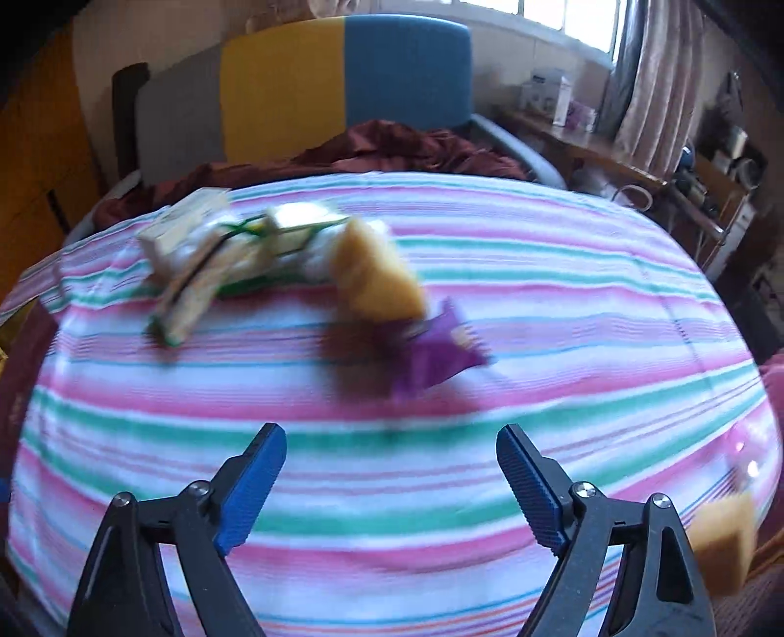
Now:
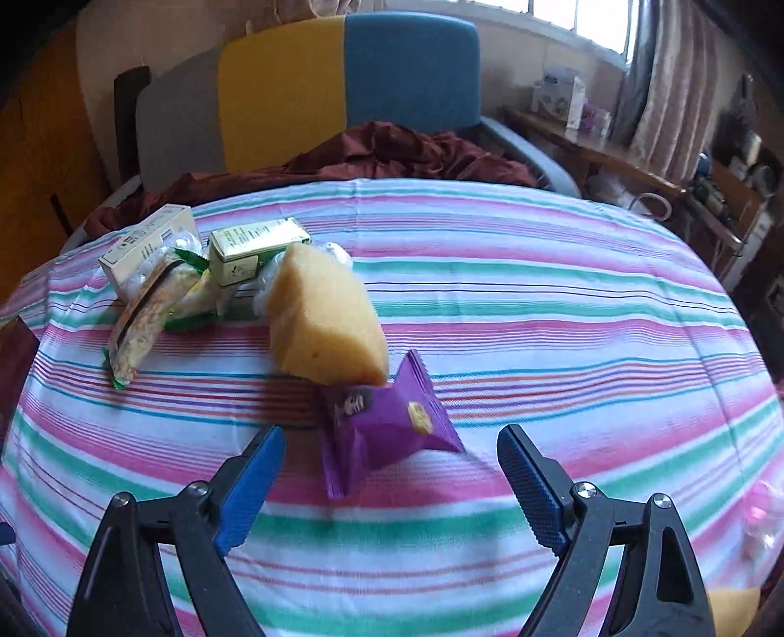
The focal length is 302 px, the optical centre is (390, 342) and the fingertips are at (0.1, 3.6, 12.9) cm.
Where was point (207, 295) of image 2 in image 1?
[257, 264]
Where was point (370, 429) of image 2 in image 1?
[430, 345]
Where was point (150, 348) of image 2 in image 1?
[205, 309]
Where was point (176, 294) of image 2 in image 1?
[231, 261]
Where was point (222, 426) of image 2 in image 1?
[290, 367]
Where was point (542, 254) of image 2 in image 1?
[536, 235]
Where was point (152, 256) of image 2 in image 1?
[197, 230]
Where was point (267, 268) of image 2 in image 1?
[315, 240]
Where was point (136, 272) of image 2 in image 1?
[182, 244]
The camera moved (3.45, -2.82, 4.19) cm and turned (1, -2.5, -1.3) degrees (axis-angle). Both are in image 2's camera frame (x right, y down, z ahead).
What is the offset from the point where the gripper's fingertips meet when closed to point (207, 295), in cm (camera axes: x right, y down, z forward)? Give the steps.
Same point in image 1: (257, 264)
Lens distortion: too large to triangulate
Depth ≈ 17.7 cm
Right of the camera ≈ -12.6 cm
Down from the camera ≈ -3.2 cm
From the fingertips = (right, down, depth) - fingertips = (-12.6, -3.2, 17.7) - (0.1, 3.6, 12.9) = (-12.7, -6.8, 4.8) cm
Between the fingers? no
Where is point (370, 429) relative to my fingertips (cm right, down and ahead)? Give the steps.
Same point in image 1: (430, 345)
Lens distortion: small
Without the rotation = (430, 345) rotated by (-1, 2.5, 1.3) degrees = (443, 351)
Disparity in y = 351 - 429 = -78 px
Pixels from centre = 351 - 342 = 9 px
Depth = (focal length × move down - pixels from centre × move ahead) / disparity = (302 × (-2.82) - 9 × 4.19) / (-78) = (-851.64 - 37.71) / (-78) = -889.35 / (-78) = 11.4 cm
Right of the camera = (x - centre x) × depth / focal length = (370 - 390) × 11.4 / 302 = -0.8 cm
Down from the camera = (y - centre y) × depth / focal length = (429 - 342) × 11.4 / 302 = 3.3 cm
From the fingertips = (right, down, depth) - fingertips = (-0.8, 3.3, 11.4) - (0.1, 3.6, 12.9) = (-0.9, -0.3, -1.5) cm
Between the fingers? yes
